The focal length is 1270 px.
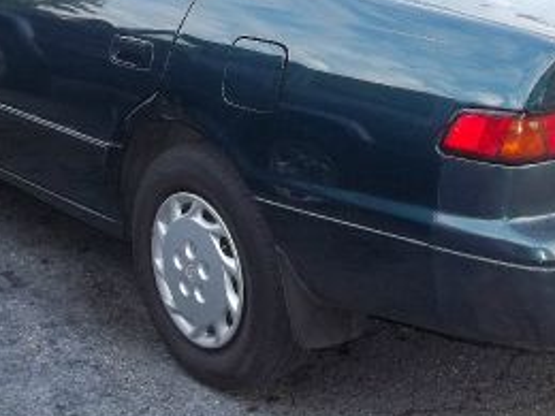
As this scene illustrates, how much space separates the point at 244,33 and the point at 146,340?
3.63ft

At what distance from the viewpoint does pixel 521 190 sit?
2669 millimetres

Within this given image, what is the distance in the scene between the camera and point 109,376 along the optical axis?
3607 mm

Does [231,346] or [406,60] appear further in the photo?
[231,346]

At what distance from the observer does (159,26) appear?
3.39m

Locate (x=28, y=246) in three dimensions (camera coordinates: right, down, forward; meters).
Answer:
(-0.88, 0.13, 4.55)

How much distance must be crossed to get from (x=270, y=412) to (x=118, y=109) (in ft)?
3.04

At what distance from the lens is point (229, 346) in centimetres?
339

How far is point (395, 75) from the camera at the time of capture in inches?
111

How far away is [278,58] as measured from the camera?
120 inches

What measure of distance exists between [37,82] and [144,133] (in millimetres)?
532

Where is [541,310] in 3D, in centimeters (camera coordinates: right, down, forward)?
(56, 22, 269)

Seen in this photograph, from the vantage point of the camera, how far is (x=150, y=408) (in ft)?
11.3

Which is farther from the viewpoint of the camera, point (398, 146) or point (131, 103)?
point (131, 103)

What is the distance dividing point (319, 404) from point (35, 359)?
34.2 inches

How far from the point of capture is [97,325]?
3.93m

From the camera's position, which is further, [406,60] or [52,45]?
[52,45]

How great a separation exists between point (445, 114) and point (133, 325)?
1558 millimetres

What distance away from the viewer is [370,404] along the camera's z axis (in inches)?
134

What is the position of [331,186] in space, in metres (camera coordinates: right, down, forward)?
(0.13, -0.05, 2.94)

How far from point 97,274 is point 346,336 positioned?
132cm
